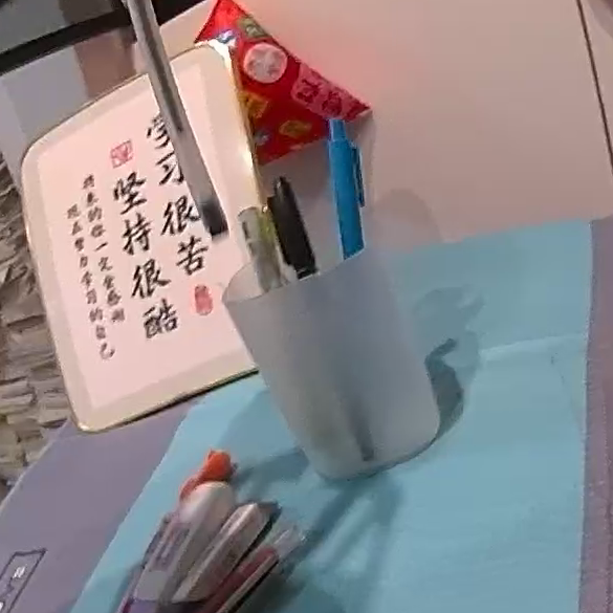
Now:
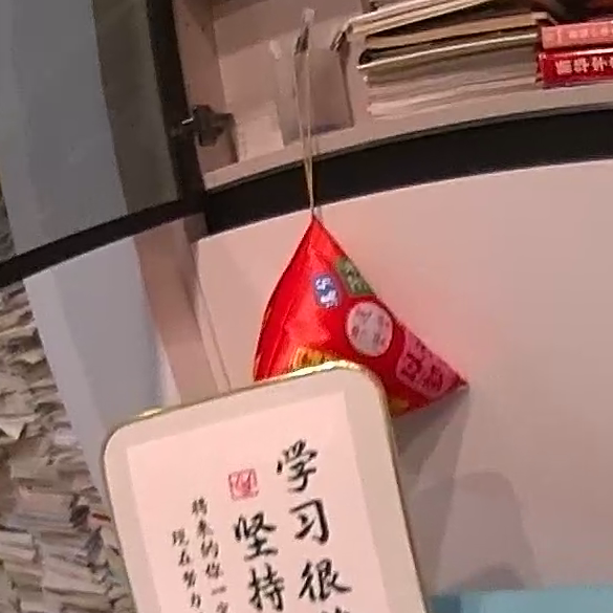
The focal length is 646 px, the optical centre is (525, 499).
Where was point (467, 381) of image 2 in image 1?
[369, 106]
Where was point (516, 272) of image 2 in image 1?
[397, 0]
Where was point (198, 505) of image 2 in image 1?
[88, 181]
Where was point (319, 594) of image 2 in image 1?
[177, 227]
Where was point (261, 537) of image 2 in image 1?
[133, 191]
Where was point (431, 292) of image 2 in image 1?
[327, 33]
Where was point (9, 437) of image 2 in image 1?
out of view
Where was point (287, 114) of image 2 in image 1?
out of view
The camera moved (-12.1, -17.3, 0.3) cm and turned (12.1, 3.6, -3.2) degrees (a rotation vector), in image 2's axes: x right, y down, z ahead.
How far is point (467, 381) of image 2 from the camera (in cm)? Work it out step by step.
Same point in image 1: (369, 106)
Lens distortion: too large to triangulate
Estimated depth ≈ 61.8 cm
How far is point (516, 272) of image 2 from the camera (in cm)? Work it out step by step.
Same point in image 1: (397, 0)
Lens distortion: too large to triangulate
Estimated depth ≈ 55.0 cm
